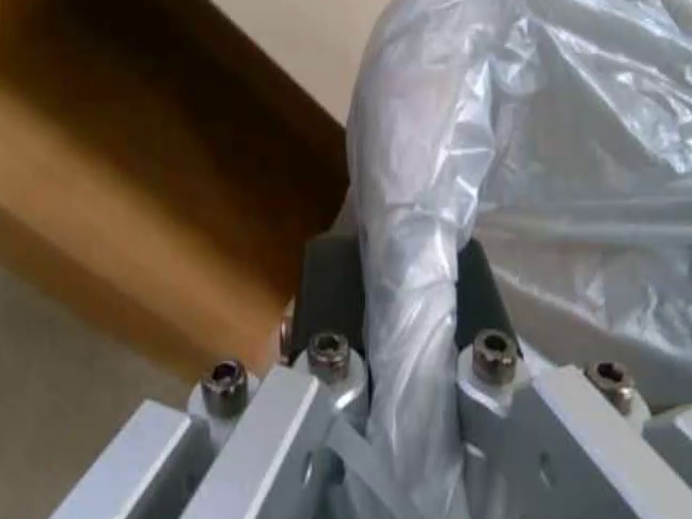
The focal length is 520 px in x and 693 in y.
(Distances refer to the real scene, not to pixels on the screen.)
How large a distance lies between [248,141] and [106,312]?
0.753 ft

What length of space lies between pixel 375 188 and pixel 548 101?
7.7 centimetres

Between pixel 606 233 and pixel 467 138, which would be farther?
pixel 606 233

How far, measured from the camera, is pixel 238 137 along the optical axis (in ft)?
1.923

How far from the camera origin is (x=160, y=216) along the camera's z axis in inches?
18.35

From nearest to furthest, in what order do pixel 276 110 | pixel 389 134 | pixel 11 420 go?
pixel 389 134 < pixel 11 420 < pixel 276 110

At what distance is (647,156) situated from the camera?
6.91 inches

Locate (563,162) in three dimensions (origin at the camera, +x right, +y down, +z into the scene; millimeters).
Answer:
(75, -25, 180)

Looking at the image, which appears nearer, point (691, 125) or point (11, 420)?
point (691, 125)

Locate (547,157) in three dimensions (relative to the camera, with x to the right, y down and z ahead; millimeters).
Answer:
(69, -26, 179)

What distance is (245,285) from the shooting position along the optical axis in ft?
1.651

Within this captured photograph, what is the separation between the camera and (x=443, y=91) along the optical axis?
0.142m

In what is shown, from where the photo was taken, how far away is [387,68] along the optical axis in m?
0.147

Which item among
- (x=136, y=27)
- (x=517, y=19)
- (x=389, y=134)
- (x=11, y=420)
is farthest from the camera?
(x=136, y=27)

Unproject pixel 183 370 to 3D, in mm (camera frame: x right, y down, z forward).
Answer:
(-148, 75, 475)

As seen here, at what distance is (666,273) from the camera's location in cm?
18.4

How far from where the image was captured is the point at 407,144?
0.135 m

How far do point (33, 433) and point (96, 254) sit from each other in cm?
10.9

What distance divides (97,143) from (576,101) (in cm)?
40.4

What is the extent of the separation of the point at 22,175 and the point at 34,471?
0.165m

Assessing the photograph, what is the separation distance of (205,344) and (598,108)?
0.353m

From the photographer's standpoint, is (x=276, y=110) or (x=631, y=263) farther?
(x=276, y=110)

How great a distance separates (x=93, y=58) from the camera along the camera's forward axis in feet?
1.588
